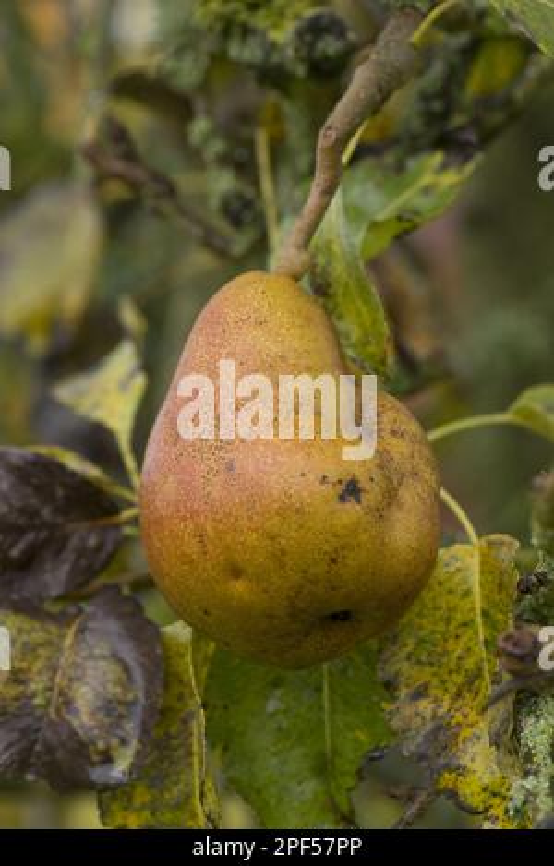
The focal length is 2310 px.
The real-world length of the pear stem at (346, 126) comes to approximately 64mm.
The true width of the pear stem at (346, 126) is 7mm.
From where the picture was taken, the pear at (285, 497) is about 463mm away.
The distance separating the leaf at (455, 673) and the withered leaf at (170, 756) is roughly 69mm.
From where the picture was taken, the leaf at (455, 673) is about 511mm away.
